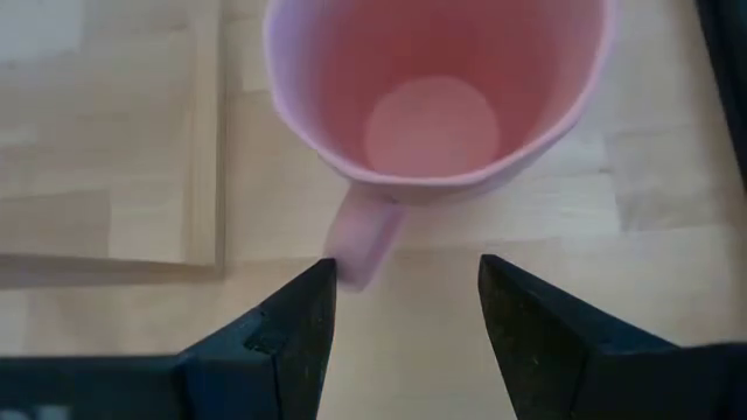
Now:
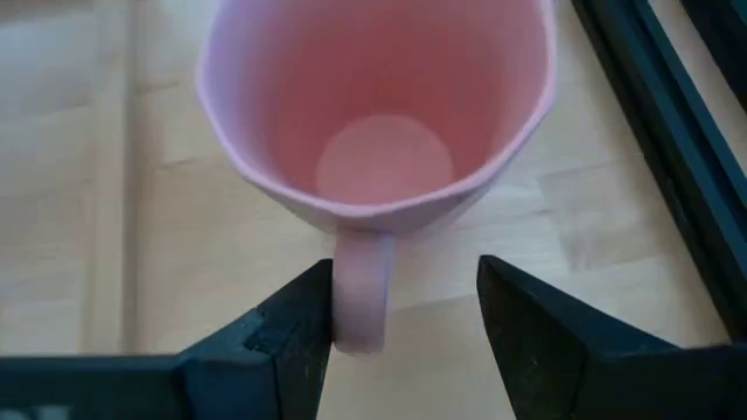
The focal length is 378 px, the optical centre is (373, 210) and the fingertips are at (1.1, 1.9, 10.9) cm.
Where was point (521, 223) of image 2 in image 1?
[579, 180]
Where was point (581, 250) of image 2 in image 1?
[637, 211]
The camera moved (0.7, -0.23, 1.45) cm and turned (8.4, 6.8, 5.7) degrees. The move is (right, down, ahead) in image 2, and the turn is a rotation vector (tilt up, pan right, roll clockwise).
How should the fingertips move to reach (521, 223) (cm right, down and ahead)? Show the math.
Same point in image 1: (579, 180)
Lens distortion: small
Corrected for the turn = (579, 180) rotated by (-8.4, -6.8, -5.7) degrees = (522, 219)
Disparity in y = 219 - 223 = -4 px, too small to triangulate
Depth ≈ 17.1 cm
Right of the camera = (x - centre x) × depth / focal length = (521 - 373) × 17.1 / 378 = 6.7 cm
Down from the camera = (y - centre y) × depth / focal length = (223 - 210) × 17.1 / 378 = 0.6 cm
From the fingertips = (right, down, depth) - fingertips = (6.7, 0.6, 17.1) - (1.1, 1.9, 10.9) = (5.6, -1.3, 6.2) cm
Would closing now pinch that exact spot? no
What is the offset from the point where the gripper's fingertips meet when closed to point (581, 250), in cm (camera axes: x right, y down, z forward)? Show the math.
Same point in image 1: (637, 211)
Lens distortion: small
Corrected for the turn = (637, 211) rotated by (-8.4, -6.8, -5.7) degrees = (578, 242)
Disparity in y = 242 - 250 = -8 px, too small to triangulate
Depth ≈ 16.5 cm
Right of the camera = (x - centre x) × depth / focal length = (581 - 373) × 16.5 / 378 = 9.1 cm
Down from the camera = (y - centre y) × depth / focal length = (250 - 210) × 16.5 / 378 = 1.7 cm
From the fingertips = (right, down, depth) - fingertips = (9.1, 1.7, 16.5) - (1.1, 1.9, 10.9) = (8.0, -0.2, 5.6) cm
Would closing now pinch that exact spot? no
